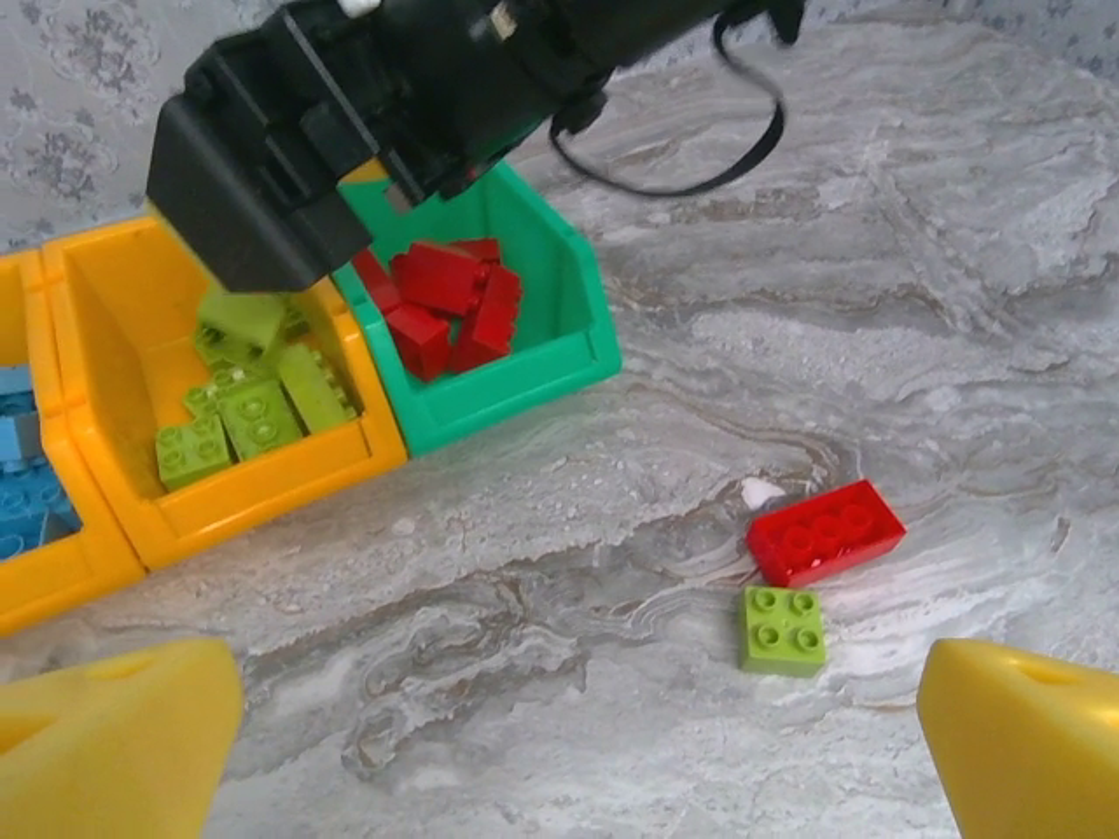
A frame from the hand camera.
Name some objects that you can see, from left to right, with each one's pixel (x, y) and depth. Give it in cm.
- blue toy brick: [14, 380], 34.8 cm
- blue toy brick: [20, 434], 31.5 cm
- blue toy brick: [35, 511], 31.0 cm
- yellow plastic bin: [56, 577], 27.7 cm
- yellow plastic bin: [125, 298], 37.4 cm
- green toy brick: [189, 453], 33.4 cm
- green toy brick: [257, 416], 35.2 cm
- green toy brick: [319, 397], 33.9 cm
- red toy brick: [422, 339], 36.8 cm
- red toy brick: [434, 277], 37.9 cm
- red toy brick: [485, 249], 41.8 cm
- red toy brick: [486, 336], 37.0 cm
- green plastic bin: [565, 341], 35.3 cm
- green toy brick: [782, 628], 28.8 cm
- red toy brick: [815, 539], 31.1 cm

